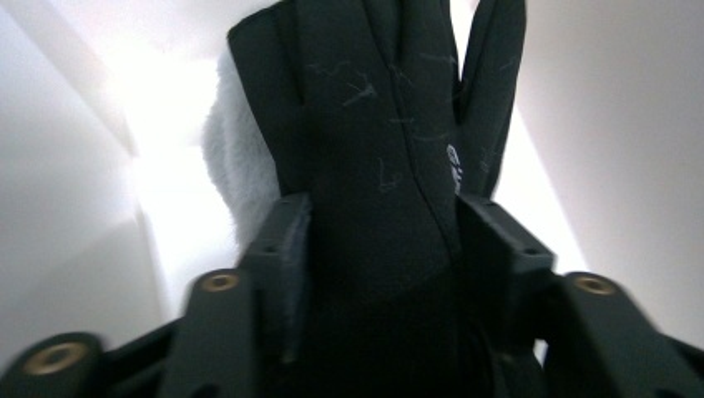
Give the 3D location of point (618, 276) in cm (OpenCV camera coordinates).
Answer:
(13.3, 3.9, 17.9)

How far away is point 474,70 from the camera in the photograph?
0.115 meters

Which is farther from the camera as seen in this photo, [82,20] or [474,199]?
[82,20]

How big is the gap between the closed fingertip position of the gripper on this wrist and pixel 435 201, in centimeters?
2.2

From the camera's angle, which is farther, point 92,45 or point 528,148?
point 528,148

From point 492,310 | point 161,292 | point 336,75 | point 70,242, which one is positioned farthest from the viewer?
point 161,292

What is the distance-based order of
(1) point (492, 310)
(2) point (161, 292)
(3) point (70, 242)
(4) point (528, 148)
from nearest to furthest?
(1) point (492, 310), (3) point (70, 242), (2) point (161, 292), (4) point (528, 148)

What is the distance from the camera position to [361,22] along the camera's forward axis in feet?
0.342

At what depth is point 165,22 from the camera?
0.172 m

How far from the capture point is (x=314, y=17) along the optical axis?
0.351 feet

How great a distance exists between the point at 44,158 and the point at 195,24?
9.1 centimetres

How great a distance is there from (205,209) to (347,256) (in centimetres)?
11.9

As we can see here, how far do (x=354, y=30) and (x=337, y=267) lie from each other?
0.223 feet

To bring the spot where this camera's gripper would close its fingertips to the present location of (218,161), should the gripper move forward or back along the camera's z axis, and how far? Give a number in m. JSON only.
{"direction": "forward", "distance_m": 0.075}

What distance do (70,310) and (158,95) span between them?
11.5cm

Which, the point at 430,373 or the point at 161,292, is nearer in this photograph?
the point at 430,373

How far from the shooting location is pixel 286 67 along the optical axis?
113 mm

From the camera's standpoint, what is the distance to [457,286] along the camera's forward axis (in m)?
0.091

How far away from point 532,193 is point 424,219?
132 millimetres

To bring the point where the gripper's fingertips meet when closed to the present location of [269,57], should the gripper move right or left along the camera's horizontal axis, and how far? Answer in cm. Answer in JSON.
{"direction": "left", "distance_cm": 3.6}

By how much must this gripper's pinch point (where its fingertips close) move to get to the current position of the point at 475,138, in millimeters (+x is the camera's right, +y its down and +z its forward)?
(30, -27, 2)

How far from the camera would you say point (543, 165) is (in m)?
0.201

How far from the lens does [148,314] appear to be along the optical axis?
0.171 meters

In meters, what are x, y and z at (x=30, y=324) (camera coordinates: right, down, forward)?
(-0.121, 0.047, 0.134)

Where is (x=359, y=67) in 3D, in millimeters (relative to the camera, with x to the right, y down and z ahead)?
(2, -38, 103)

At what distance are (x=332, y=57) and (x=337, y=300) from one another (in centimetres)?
6.9

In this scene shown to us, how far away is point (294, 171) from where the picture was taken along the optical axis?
112 mm
